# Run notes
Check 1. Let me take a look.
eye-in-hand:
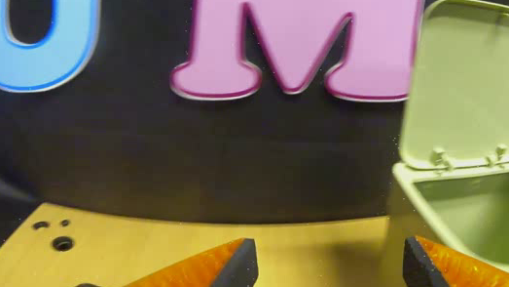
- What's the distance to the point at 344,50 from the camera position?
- 38.1 centimetres.
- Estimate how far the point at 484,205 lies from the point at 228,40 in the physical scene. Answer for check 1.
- 39.9 centimetres.
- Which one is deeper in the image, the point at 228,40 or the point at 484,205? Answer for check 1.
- The point at 228,40.
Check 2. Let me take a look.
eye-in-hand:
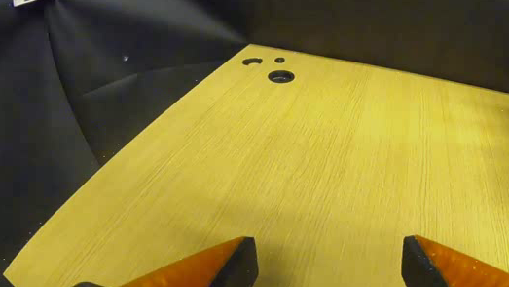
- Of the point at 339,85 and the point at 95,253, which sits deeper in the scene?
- The point at 339,85.
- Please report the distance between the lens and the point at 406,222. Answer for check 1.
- 24.0 centimetres.
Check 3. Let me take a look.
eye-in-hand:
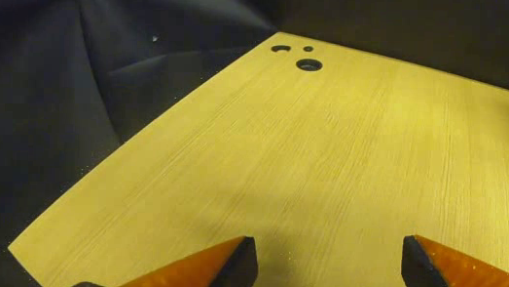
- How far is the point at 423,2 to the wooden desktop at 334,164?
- 38.8 centimetres.
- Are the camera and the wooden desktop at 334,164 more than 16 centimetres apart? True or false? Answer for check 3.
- True.
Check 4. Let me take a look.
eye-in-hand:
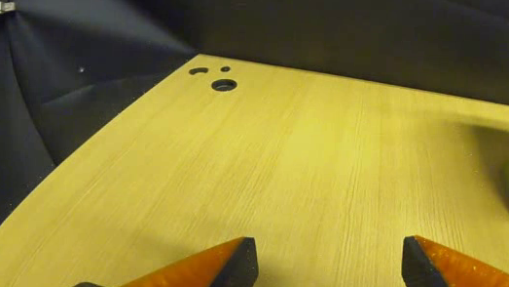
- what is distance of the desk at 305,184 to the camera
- 42.0 centimetres.
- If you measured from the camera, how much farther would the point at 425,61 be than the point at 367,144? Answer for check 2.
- 9.6 centimetres.
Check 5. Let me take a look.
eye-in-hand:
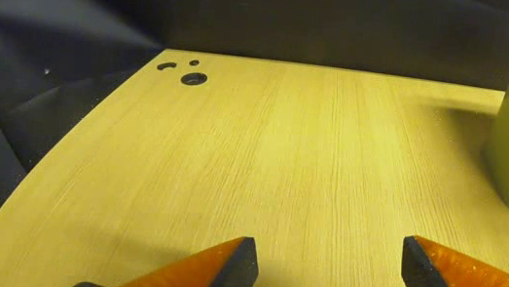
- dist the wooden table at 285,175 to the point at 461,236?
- 24.4 centimetres.
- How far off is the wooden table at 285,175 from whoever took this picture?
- 41.0 centimetres.
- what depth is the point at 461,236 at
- 30.1 centimetres.
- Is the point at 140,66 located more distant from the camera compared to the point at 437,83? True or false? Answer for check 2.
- True.
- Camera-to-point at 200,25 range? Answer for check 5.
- 61.3 centimetres.
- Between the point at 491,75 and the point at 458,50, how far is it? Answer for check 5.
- 10.9 centimetres.
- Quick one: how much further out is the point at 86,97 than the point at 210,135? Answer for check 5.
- 22.8 centimetres.
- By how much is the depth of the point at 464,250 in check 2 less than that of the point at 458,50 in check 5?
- 23.8 centimetres.
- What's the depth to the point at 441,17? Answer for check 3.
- 46.2 centimetres.
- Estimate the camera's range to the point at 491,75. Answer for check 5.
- 52.7 centimetres.
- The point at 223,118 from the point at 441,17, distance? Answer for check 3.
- 45.1 centimetres.
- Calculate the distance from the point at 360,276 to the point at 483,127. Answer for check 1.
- 35.3 centimetres.
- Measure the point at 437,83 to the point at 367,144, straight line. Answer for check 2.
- 31.7 centimetres.
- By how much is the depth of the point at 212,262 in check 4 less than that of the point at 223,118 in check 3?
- 34.3 centimetres.
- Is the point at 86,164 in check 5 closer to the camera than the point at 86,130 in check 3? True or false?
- True.
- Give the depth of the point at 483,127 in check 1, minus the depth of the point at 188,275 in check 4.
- 13.8 centimetres.
